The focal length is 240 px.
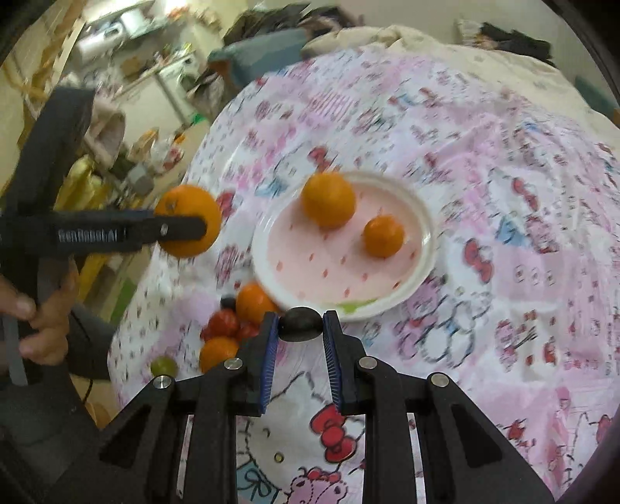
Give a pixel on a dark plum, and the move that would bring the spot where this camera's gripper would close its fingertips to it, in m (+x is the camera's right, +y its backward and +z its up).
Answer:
(301, 323), offset (0.000, 0.010, 0.003)

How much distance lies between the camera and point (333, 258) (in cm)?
25.9

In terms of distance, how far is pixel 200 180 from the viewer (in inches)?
16.12

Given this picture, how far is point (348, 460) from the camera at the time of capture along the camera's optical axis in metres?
0.13

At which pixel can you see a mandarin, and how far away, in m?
[218, 352], 0.197 m

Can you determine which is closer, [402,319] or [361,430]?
[361,430]

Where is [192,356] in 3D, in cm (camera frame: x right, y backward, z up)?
(-11.7, -22.5, -10.6)

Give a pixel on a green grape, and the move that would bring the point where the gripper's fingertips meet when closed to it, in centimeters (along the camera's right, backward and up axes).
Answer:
(164, 366), offset (-14.3, -7.2, -7.7)

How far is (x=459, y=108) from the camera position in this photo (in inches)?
12.50

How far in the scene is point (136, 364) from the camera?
218mm

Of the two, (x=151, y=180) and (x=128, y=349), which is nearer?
(x=128, y=349)

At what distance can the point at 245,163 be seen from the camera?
1.193 feet

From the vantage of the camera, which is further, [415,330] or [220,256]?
[220,256]

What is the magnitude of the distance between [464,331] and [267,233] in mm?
232

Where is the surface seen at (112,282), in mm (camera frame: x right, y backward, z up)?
(-1130, -1107, -143)

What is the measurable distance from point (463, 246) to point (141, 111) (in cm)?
266.9

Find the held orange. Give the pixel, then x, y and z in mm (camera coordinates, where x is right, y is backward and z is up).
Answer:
(195,201), at (-80, -167, 43)

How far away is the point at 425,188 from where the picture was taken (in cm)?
27.0

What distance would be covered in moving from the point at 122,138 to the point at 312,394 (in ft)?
5.31

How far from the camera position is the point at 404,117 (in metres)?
0.35

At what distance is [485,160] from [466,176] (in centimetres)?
6.6
